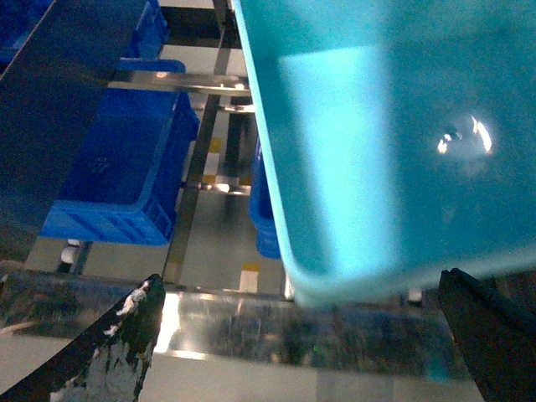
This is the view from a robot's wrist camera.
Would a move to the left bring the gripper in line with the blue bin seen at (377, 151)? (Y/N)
N
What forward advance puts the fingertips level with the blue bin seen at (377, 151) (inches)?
~6.6 inches
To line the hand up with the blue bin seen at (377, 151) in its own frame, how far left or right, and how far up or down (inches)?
2.8 inches to the right, 0.9 inches down
